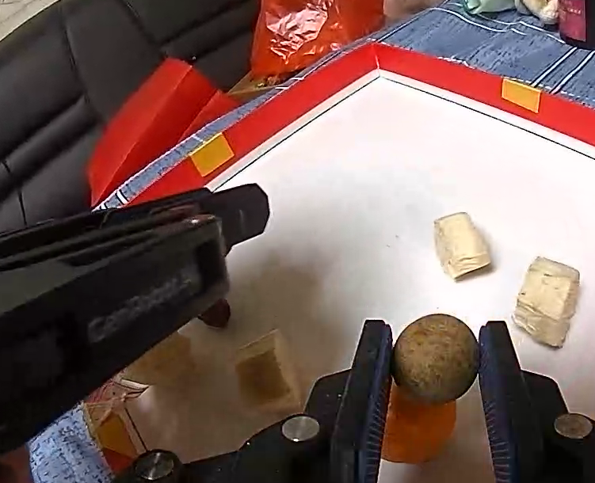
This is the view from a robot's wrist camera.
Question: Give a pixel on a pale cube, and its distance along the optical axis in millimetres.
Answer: (548,302), 146 mm

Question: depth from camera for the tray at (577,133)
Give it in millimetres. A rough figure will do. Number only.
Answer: 212

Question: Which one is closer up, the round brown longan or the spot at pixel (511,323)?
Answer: round brown longan

